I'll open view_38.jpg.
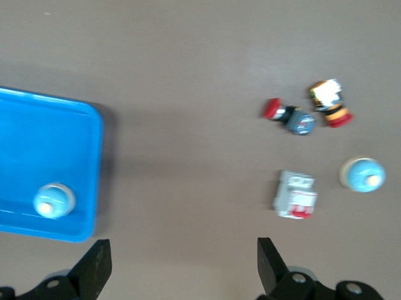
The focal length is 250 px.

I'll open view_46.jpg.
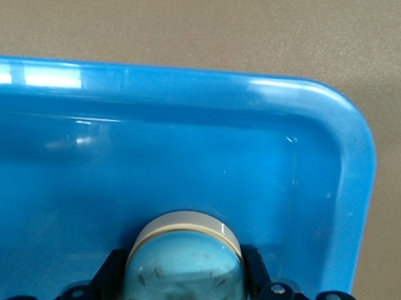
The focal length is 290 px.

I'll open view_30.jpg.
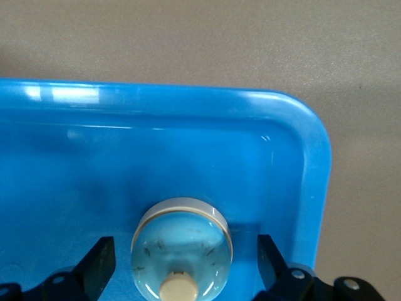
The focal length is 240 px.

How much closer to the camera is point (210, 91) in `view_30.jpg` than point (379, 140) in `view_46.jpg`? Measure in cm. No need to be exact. 3
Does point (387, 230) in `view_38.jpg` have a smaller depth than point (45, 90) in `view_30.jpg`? No.
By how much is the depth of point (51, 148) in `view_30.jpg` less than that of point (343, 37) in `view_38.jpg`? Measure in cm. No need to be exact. 26
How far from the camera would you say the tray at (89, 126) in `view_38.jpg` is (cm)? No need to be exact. 44
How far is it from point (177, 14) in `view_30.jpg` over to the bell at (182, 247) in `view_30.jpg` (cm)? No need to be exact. 13
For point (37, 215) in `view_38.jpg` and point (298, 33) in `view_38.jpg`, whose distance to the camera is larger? point (37, 215) in `view_38.jpg`
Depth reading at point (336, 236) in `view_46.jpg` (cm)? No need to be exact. 12
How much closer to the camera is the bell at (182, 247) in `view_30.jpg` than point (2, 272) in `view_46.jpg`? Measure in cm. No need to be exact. 3
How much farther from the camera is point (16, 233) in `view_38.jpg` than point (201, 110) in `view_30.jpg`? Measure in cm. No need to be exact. 35
